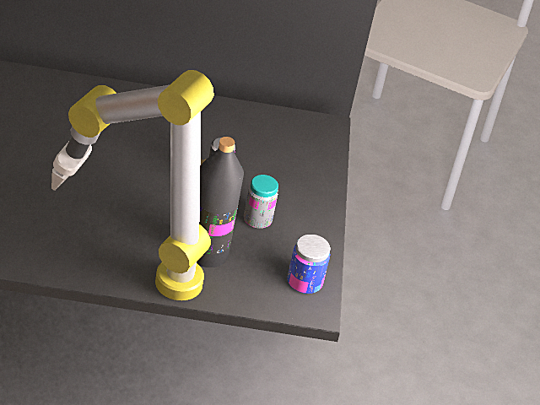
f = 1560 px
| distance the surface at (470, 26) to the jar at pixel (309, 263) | 1.70 metres |
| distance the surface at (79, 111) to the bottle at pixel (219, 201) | 0.33 metres |
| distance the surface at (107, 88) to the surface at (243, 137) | 0.58 metres |
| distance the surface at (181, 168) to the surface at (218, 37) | 0.81 metres |
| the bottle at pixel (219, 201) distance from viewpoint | 3.13 metres |
